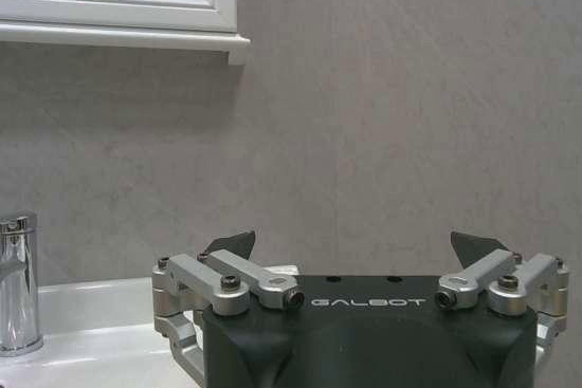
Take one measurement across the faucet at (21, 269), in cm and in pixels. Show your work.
Physical span ≈ 19.2 cm
Edge pixels: (21, 213), (21, 354)
Span in the image = 354 - 213 = 141 px
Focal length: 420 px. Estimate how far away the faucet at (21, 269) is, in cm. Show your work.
Depth = focal length * physical span / span in the image = 420 * 19.2 / 141 = 57.2 cm
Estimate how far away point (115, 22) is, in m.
0.580
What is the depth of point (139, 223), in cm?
68.0
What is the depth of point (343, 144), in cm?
78.2
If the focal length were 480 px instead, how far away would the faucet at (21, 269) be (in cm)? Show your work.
Depth = focal length * physical span / span in the image = 480 * 19.2 / 141 = 65.4 cm
